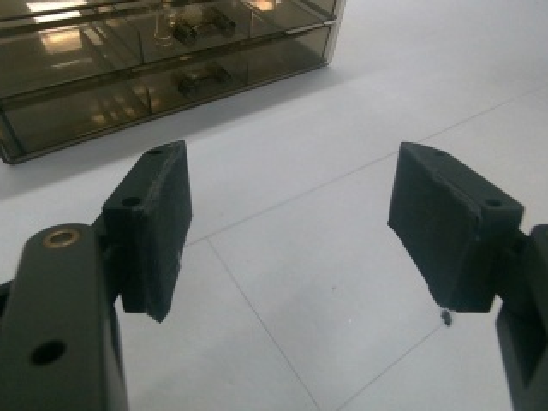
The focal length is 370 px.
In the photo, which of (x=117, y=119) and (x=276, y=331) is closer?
(x=276, y=331)

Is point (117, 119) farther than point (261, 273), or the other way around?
point (117, 119)

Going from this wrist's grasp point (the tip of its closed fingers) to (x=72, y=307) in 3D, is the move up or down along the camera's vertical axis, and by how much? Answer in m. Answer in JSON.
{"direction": "down", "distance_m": 0.021}

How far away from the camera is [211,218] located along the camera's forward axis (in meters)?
0.186

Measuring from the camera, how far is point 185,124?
23.0cm

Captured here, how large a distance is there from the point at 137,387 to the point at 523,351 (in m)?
0.122

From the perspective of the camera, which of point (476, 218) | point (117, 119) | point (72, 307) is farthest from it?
point (117, 119)

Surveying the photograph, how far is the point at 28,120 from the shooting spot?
0.596ft

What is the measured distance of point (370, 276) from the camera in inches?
6.94

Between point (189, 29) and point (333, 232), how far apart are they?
0.134 meters

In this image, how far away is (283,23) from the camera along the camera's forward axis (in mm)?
241

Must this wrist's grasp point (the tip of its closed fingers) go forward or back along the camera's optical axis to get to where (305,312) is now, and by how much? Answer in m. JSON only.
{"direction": "forward", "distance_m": 0.053}

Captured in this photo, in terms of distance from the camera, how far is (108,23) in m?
0.176

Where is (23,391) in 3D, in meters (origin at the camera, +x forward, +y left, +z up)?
(0.045, 0.031, -0.023)

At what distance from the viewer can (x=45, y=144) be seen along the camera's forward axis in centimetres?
19.5

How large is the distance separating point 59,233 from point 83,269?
15 mm

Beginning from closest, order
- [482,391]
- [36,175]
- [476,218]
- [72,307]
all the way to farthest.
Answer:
[72,307], [476,218], [482,391], [36,175]

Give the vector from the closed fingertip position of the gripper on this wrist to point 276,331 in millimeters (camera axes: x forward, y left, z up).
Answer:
(46, 2, -57)

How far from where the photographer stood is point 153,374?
137 millimetres

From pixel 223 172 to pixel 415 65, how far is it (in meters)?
0.208

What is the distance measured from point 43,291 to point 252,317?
4.15 inches

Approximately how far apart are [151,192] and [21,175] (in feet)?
0.480

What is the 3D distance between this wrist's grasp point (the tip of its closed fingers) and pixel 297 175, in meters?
0.107

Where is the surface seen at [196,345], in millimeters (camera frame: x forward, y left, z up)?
(146, 31, -55)

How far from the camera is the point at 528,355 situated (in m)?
0.068

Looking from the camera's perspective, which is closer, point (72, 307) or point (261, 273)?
point (72, 307)

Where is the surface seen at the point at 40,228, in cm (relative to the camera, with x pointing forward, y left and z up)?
(16.9, 10.8, -1.1)
